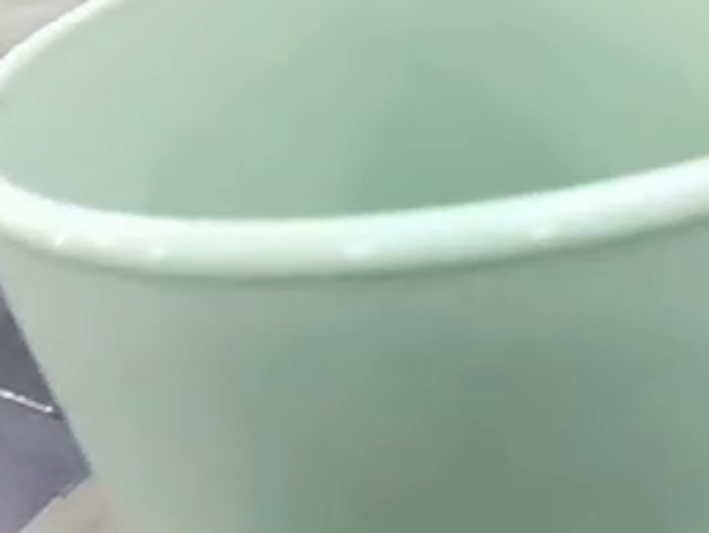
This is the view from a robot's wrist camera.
Question: Along the viewing direction, how far away is the cup at (x=465, y=402)? Answer in a sentence.
Answer: The estimated depth of the cup at (x=465, y=402) from the camera is 61 millimeters.

Question: Along the viewing direction, how far away is the point at (x=531, y=56)? Answer in a sentence.
Answer: The estimated depth of the point at (x=531, y=56) from the camera is 113 millimeters.

Question: Along the viewing direction, how far away is the point at (x=658, y=67)? Answer in a sentence.
Answer: The estimated depth of the point at (x=658, y=67) from the camera is 106 millimeters.

Question: Along the viewing direction, how far away is the point at (x=485, y=48)? Answer in a sentence.
Answer: The estimated depth of the point at (x=485, y=48) from the camera is 113 millimeters.

Question: Along the viewing direction, how far away is the point at (x=583, y=67)? Answer in a sentence.
Answer: The estimated depth of the point at (x=583, y=67) from the camera is 111 millimeters.

Question: Along the viewing direction, how far away is the point at (x=638, y=20)? Answer in a sentence.
Answer: The estimated depth of the point at (x=638, y=20) from the camera is 105 millimeters.

Question: Camera-to-point at (x=707, y=484) range? Answer in a sentence.
Answer: The point at (x=707, y=484) sits 69 millimeters from the camera.

